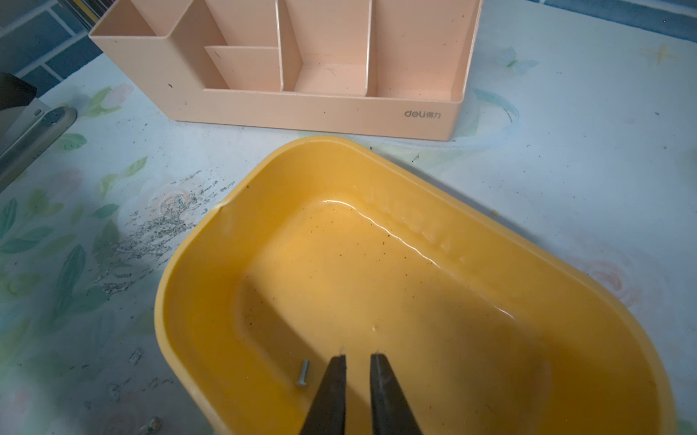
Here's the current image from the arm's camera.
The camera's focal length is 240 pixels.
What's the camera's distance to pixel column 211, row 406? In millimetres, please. 118 mm
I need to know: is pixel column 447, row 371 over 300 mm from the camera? no
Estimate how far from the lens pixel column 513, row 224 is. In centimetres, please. 21.2 cm
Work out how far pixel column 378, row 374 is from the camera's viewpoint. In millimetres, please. 81 mm
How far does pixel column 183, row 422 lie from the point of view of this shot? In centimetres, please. 17.6 cm
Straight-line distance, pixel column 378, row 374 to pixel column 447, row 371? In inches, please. 4.6 in
